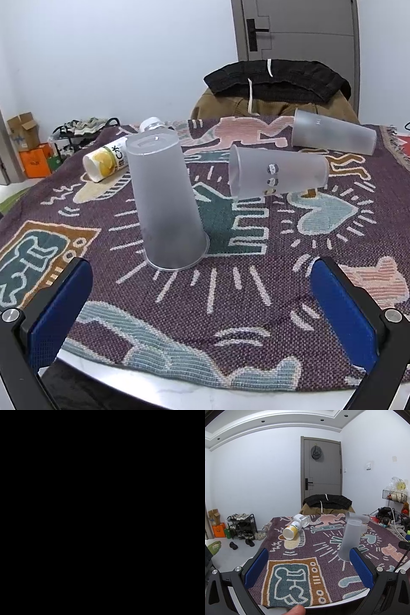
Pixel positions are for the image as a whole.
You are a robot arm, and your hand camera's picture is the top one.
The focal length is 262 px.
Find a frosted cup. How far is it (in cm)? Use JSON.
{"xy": [169, 205], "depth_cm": 27.4}
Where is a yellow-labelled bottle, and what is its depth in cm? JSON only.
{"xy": [107, 162], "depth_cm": 52.0}
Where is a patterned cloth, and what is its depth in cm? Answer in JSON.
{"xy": [281, 275], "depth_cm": 27.1}
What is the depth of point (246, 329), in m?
0.22
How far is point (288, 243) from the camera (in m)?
0.31
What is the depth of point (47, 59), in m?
1.92
